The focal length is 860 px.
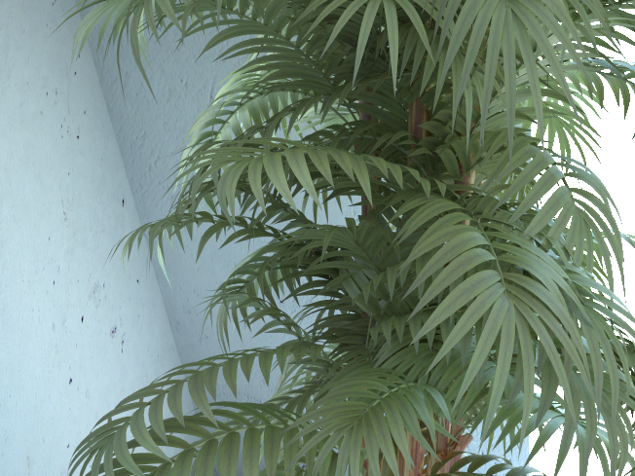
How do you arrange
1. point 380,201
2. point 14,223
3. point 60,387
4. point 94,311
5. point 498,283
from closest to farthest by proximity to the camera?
1. point 498,283
2. point 380,201
3. point 14,223
4. point 60,387
5. point 94,311

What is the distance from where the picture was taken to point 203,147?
46.1 inches

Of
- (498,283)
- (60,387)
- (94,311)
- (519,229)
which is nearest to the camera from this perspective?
(498,283)

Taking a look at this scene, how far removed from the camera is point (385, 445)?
0.80 metres

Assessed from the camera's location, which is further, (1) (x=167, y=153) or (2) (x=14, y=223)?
(1) (x=167, y=153)

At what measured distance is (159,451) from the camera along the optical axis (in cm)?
83

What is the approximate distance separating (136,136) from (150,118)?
81 mm

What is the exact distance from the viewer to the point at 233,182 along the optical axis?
77cm

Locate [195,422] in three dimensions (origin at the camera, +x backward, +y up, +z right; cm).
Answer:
(-92, -20, -13)

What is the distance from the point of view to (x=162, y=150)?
2.38 meters

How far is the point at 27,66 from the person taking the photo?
2.00 meters

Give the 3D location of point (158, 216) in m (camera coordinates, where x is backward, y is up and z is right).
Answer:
(-2.53, 0.06, -0.47)

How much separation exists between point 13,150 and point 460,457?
1291 millimetres

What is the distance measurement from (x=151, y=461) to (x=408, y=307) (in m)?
0.38

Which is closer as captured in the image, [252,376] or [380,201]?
[380,201]

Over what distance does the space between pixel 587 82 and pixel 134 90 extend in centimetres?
136

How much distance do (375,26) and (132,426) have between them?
1.83ft

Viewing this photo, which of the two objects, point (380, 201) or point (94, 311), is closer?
point (380, 201)

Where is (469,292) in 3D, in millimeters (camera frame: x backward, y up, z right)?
(-715, -44, 124)

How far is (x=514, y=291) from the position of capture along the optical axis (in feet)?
2.42

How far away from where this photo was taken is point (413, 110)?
115cm

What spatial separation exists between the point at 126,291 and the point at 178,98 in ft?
1.99

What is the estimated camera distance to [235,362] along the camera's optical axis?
3.05ft
